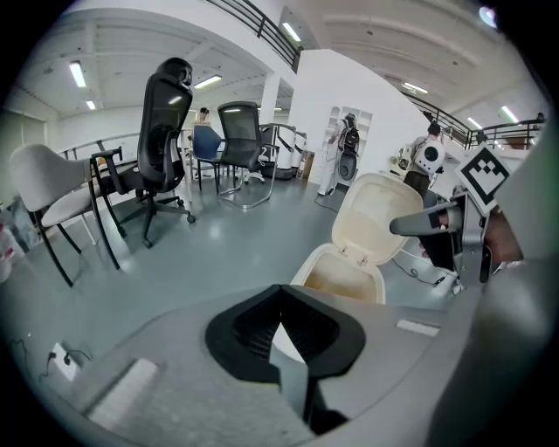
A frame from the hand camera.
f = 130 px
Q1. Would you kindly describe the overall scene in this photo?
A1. This is a wide, fisheye view of a bright indoor space with a smooth grey-green floor, white walls and ceiling lights. Several chairs stand on the left, and an open cream-coloured container with a lid sits near the middle. Gripper parts and a black and white square marker are visible in the foreground and on the right.

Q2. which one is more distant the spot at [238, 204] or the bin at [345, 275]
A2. The spot at [238, 204].

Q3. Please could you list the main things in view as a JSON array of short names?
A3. ["chairs", "open cream container with lid", "black and white square marker", "white shelves", "ceiling lights", "railing", "power strip", "cables"]

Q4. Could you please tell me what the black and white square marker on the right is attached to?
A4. The marker is attached to a grey device on the right side of the view.

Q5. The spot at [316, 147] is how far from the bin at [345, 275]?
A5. 129.8 inches.

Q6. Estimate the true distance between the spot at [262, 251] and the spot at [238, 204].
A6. 27.3 inches.

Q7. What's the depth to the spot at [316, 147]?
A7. 114.9 inches.

